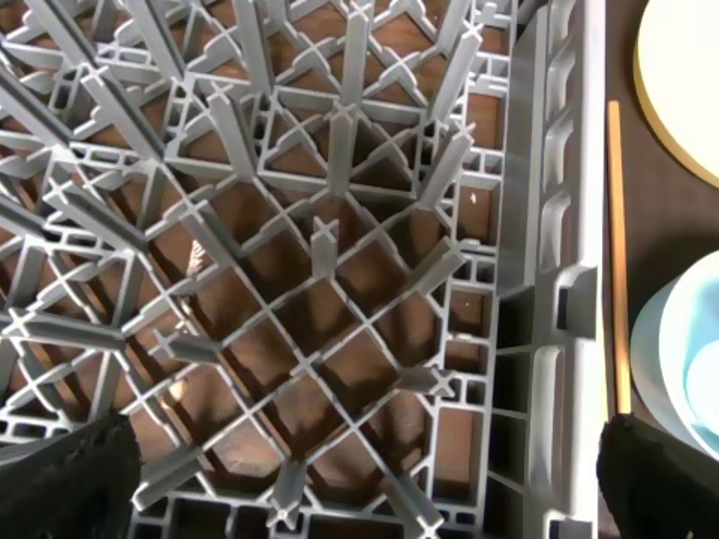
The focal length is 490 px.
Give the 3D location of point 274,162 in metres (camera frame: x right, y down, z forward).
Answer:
(-0.051, -0.064, 0.294)

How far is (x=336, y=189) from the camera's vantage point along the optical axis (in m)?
0.280

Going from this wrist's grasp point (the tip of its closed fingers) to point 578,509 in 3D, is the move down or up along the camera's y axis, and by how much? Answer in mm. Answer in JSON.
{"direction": "down", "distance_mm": 53}

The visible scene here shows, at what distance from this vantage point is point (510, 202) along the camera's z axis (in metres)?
0.279

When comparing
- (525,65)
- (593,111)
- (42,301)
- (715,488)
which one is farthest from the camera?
(525,65)

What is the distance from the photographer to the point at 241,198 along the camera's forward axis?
0.947 ft

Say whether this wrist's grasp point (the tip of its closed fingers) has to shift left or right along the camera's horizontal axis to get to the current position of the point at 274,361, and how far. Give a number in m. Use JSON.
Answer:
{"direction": "left", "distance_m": 0.047}

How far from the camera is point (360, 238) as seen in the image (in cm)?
28.5

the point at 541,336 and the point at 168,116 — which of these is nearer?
the point at 541,336

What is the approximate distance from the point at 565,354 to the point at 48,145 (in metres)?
0.295

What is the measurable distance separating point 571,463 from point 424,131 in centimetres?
20.1

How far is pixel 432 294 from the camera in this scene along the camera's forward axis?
0.283 metres

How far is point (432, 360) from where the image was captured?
0.874 ft

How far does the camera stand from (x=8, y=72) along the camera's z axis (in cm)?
22.7

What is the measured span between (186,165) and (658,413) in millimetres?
303

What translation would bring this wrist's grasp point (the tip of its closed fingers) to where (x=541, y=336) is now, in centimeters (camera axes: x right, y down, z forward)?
(8.3, -0.3, 12.7)

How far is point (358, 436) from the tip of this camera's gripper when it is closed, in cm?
17.0

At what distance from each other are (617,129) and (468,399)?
19.9 centimetres

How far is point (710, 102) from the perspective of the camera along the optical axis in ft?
1.057

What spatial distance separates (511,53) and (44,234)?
303 mm

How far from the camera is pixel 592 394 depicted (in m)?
0.181

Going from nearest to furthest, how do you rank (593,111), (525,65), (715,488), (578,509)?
1. (715,488)
2. (578,509)
3. (593,111)
4. (525,65)

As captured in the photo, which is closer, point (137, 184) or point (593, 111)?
point (593, 111)

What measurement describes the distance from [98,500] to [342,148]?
0.637ft

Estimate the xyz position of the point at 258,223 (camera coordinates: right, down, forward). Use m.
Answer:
(-0.059, -0.027, 0.286)

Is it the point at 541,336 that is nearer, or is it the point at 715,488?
the point at 715,488

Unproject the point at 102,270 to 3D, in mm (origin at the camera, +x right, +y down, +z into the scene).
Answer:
(-146, 0, 277)
